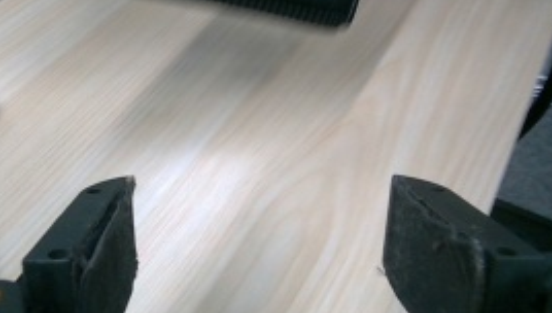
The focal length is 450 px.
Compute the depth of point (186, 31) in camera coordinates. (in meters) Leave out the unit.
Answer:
0.223
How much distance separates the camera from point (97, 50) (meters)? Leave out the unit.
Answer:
0.206
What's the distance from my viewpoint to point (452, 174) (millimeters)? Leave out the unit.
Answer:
202
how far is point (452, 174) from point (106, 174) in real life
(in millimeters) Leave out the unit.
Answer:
146
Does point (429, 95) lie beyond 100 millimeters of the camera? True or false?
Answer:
true
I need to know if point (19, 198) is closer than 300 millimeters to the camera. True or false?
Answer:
true
